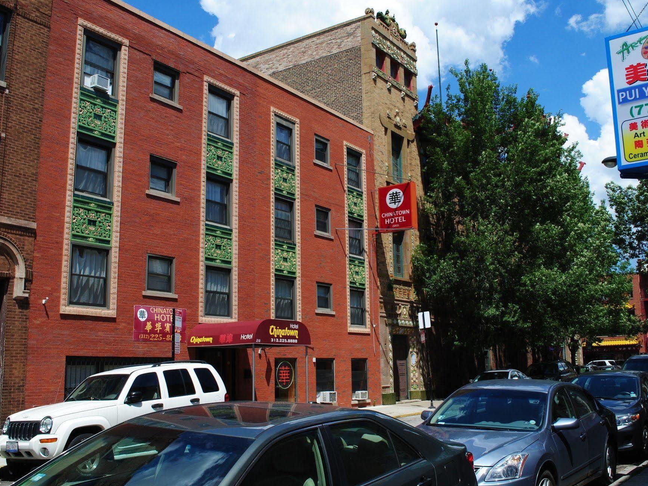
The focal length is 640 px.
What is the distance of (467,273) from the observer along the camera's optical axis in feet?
90.9

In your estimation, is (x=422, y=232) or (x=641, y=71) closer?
(x=641, y=71)

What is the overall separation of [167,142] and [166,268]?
3929 mm

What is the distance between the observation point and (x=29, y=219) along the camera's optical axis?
1607cm

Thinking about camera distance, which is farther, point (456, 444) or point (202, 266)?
point (202, 266)

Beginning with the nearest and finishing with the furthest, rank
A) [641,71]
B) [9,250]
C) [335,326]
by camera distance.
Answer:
[641,71]
[9,250]
[335,326]

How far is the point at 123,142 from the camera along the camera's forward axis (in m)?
18.7

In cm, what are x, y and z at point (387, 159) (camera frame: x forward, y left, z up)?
(3000, -299, 396)

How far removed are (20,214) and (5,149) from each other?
64.2 inches

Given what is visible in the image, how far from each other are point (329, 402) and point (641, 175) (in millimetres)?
14700

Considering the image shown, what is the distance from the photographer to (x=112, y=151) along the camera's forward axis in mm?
18498

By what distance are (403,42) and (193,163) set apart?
54.9 ft

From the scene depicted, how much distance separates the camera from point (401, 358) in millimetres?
29171

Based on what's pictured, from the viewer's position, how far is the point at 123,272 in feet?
59.0

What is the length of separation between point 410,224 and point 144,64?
12.4 meters

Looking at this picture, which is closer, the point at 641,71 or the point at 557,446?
the point at 557,446

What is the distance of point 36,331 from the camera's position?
51.7ft

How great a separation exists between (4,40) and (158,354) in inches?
364

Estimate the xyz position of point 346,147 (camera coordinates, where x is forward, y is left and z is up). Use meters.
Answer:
(27.86, -1.00, 4.17)

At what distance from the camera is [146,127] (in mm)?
19367

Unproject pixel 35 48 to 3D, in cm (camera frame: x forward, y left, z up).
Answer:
(1678, 749, 506)

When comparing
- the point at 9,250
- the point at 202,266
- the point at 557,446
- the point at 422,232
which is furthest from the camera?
the point at 422,232

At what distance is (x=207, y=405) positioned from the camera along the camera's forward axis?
473cm
